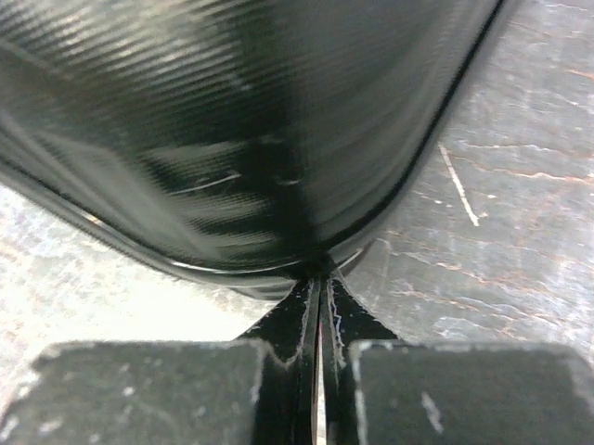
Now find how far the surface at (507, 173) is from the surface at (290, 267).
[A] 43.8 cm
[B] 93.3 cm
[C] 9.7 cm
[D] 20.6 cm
D
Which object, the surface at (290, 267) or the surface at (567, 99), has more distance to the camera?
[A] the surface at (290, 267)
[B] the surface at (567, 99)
B
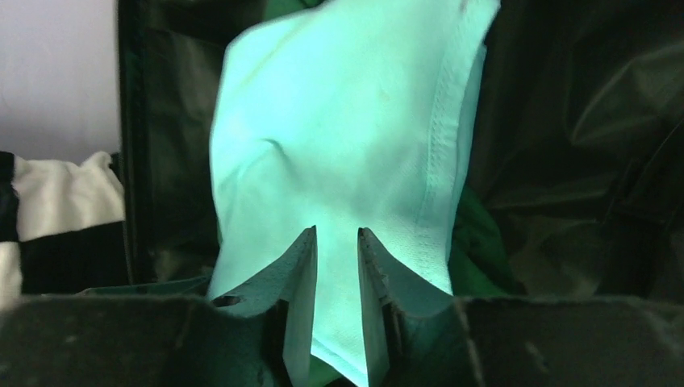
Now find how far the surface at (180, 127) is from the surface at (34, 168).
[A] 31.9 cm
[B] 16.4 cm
A
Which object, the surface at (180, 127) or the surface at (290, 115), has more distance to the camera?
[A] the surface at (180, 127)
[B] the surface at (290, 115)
A
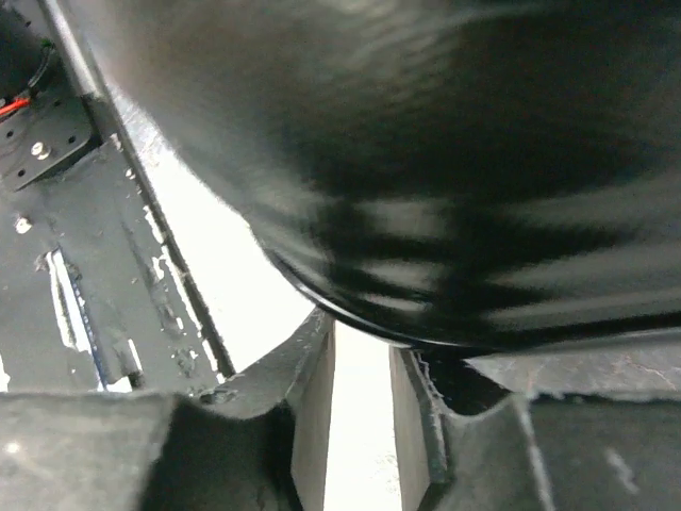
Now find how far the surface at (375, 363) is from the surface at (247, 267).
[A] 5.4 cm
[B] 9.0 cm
B
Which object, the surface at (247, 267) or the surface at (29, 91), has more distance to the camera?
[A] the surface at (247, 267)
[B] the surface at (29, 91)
B
